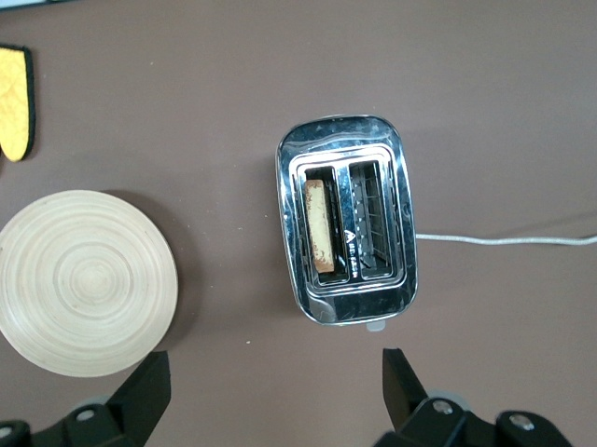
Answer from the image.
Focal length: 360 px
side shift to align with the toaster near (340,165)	Right: 6.0 cm
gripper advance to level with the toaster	26.6 cm
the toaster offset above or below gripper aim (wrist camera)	Up: 9.9 cm
